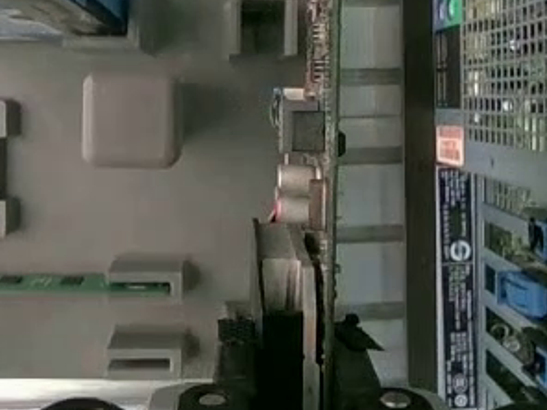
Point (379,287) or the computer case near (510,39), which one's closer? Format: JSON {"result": "computer case near (510,39)"}
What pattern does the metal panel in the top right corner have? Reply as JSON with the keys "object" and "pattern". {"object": "metal panel", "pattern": "grid of small holes"}
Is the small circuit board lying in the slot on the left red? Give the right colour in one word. Green
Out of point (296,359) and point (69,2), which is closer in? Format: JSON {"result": "point (296,359)"}
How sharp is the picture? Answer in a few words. Somewhat blurry, with soft detail
